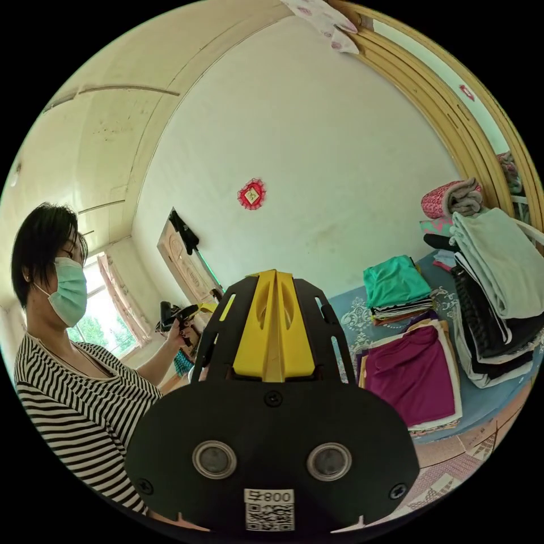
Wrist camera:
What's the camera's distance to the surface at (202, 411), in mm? approx. 39 millimetres
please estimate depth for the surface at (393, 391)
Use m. approx. 0.337 metres
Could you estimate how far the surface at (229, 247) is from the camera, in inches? approx. 66.1 inches
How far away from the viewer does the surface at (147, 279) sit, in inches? approx. 120.4 inches
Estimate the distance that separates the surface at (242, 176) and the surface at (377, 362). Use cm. approx. 161.4 centimetres
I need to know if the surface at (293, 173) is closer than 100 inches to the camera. yep
